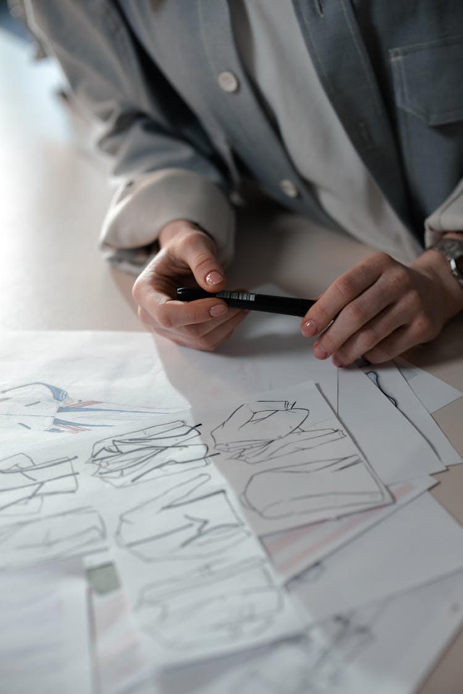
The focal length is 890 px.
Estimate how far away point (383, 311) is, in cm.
61.7
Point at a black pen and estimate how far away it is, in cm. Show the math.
Location: (250, 300)
Endpoints: (177, 292), (313, 305)
Span in pixels = √((313 − 177)² + (305 − 292)²) = 137 px
Actual span ≈ 9.5 cm
Depth = focal length × actual span ÷ span in pixels = 890 × 9.5 ÷ 137 = 61.7 cm
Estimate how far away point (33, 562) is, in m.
0.503
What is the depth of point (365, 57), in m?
0.653
